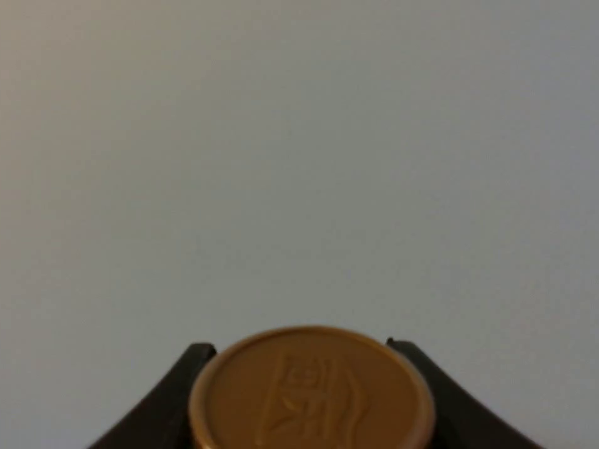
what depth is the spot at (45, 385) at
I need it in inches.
Approximately 13.2 in.

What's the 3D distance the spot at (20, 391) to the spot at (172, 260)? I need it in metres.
Approximately 0.134 m.

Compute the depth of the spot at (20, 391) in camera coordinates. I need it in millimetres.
Approximately 339 mm.

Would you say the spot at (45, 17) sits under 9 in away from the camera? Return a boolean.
False

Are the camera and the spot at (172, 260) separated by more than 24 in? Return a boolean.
False

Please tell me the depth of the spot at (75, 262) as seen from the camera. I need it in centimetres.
Approximately 32.0 cm.

